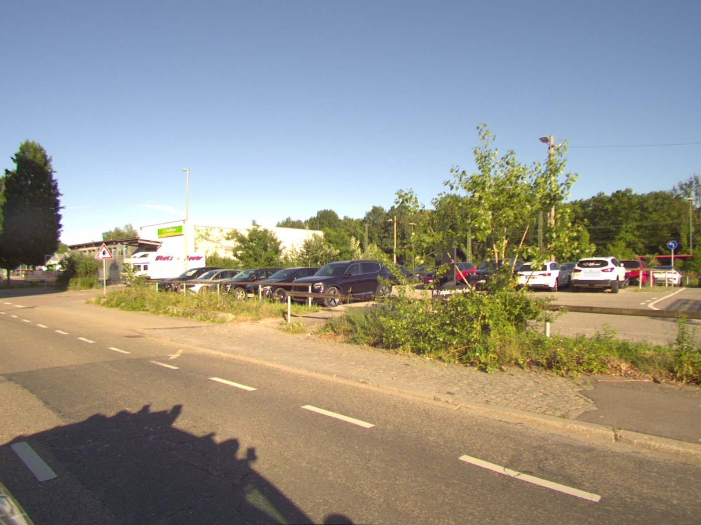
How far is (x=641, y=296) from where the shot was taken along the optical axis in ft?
57.8

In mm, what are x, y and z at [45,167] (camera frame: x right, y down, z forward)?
(-32532, -9833, 45067)

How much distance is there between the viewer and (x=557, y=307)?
7.25 metres

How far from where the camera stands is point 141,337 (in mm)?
11536

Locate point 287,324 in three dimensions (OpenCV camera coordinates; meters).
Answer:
(-1.80, 1.72, 12.37)

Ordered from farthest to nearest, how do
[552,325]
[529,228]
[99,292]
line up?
[99,292]
[529,228]
[552,325]

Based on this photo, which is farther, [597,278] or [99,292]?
[99,292]

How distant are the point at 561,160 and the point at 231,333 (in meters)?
8.55

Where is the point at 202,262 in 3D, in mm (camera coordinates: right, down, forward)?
(-16669, 8, 48343)

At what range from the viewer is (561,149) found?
25.7 ft

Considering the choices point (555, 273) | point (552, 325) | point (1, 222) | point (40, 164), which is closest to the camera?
point (552, 325)

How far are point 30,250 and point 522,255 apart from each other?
48.9 meters

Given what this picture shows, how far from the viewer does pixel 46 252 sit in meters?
43.6

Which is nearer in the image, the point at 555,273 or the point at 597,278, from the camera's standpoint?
the point at 597,278

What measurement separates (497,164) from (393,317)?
13.3ft

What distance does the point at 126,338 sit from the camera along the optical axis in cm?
1187

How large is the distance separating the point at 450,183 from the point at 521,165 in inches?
56.9

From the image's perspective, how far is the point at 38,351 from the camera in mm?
9279

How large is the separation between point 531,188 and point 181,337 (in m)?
9.13

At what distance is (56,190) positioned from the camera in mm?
44649

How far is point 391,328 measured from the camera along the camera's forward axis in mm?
8867

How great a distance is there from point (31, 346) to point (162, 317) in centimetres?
509

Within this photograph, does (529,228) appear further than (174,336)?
No
